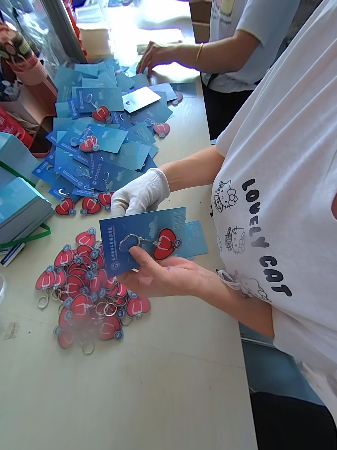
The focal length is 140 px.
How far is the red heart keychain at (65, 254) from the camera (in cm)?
34.6
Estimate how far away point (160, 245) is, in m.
0.214
